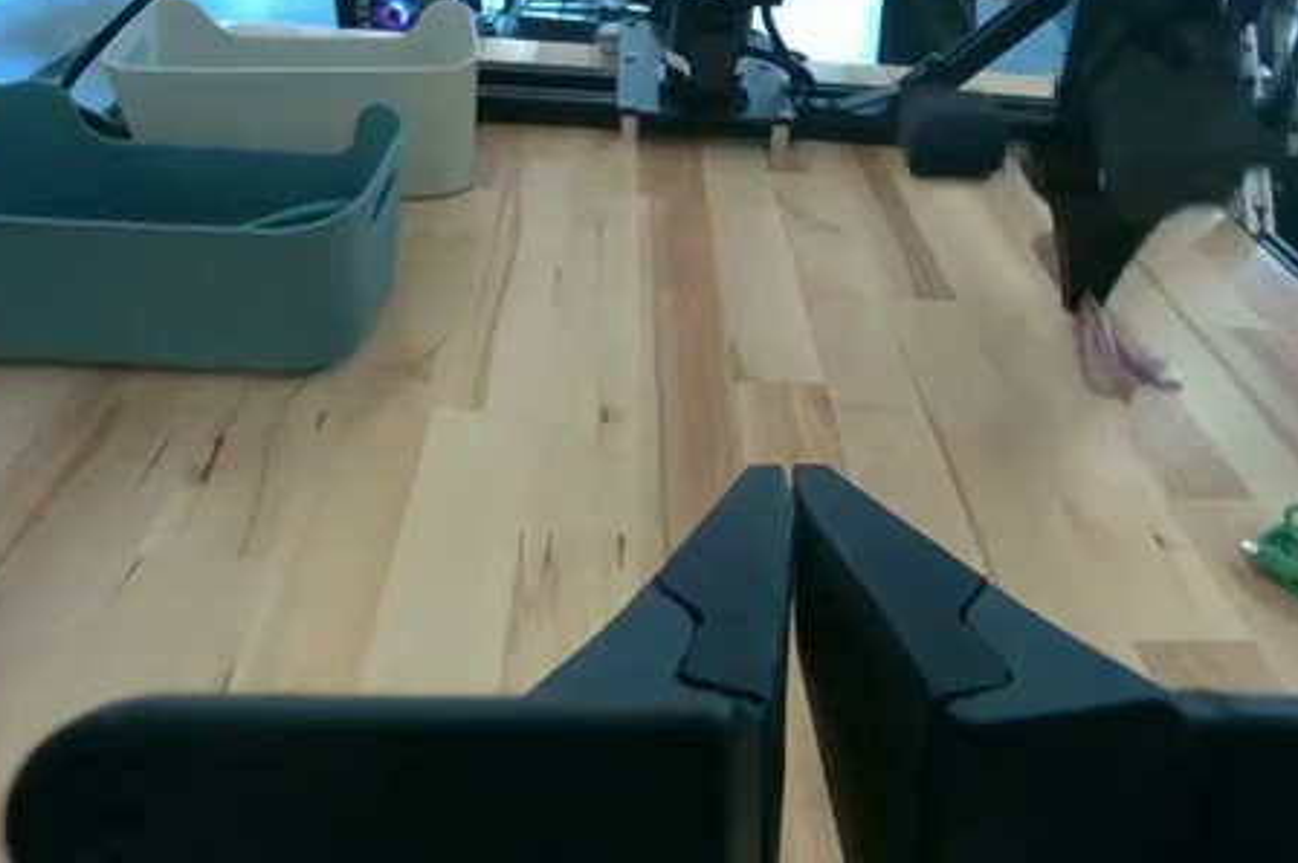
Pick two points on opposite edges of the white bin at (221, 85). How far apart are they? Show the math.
Physical span ≈ 18.1 cm
Edges: (116, 95), (473, 98)
Span in the image = √((473 - 116)² + (98 - 95)²) = 357 px
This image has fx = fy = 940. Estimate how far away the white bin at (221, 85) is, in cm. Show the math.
Depth = focal length × physical span / span in the image = 940 × 18.1 / 357 = 47.7 cm
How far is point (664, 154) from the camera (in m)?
0.66
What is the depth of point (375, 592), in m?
0.33
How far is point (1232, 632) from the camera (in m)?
0.34
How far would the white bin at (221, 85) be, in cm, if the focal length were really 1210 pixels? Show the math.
Depth = focal length × physical span / span in the image = 1210 × 18.1 / 357 = 61.3 cm
